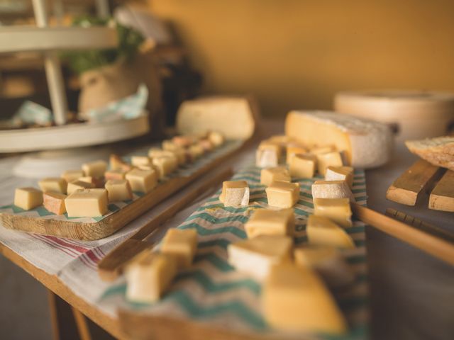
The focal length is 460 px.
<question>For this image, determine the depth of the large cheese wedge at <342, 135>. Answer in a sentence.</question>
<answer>It's roughly 45.5 cm from the lens.</answer>
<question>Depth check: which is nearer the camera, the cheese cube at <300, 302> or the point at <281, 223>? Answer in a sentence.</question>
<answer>I'd say the cheese cube at <300, 302>.</answer>
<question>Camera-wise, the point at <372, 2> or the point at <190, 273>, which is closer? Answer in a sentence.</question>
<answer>That's the point at <190, 273>.</answer>
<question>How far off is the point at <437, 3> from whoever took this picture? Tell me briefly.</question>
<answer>53.3 cm or so.</answer>
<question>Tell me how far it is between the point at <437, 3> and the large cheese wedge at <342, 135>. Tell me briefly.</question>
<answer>Best guess: 22.1 cm.</answer>
